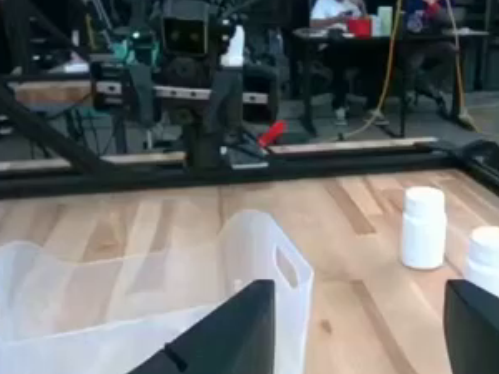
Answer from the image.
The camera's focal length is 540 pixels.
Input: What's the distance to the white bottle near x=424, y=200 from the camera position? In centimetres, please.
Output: Roughly 49.4 cm
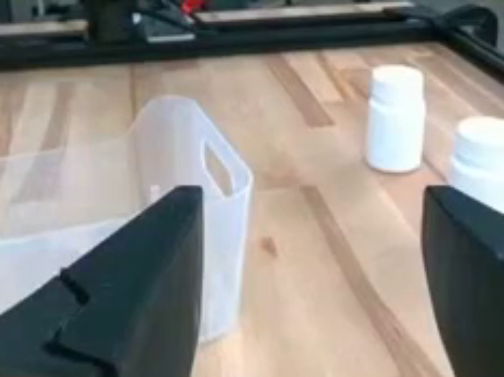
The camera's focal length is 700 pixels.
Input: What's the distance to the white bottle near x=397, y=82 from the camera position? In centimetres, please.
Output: Roughly 49.4 cm
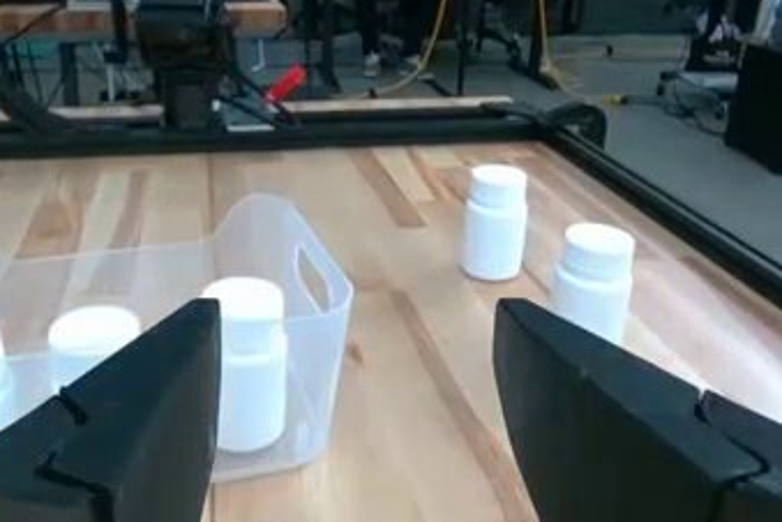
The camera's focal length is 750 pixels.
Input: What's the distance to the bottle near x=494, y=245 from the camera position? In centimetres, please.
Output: Roughly 50.0 cm
